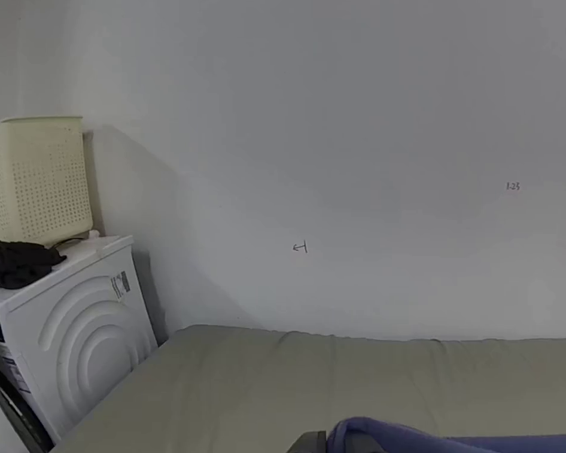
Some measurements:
Need the camera-distance difference: the spot at pixel x=371, y=225 minus the spot at pixel x=386, y=406. (Unit: cm) Return JSON.
Answer:
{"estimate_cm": 31.9}
What is the depth value of the spot at pixel x=280, y=304 (cm)? Return JSON.
Answer:
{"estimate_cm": 112.9}
The spot at pixel x=400, y=179 is how far from the camera (cm)? Return JSON.
Answer:
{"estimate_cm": 91.8}
Quick one: depth of the spot at pixel x=533, y=257 (cm)? Return JSON.
Answer:
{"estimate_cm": 81.6}
Give me the depth of the spot at pixel x=182, y=300. (Unit: cm) Return JSON.
Answer:
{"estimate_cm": 127.3}
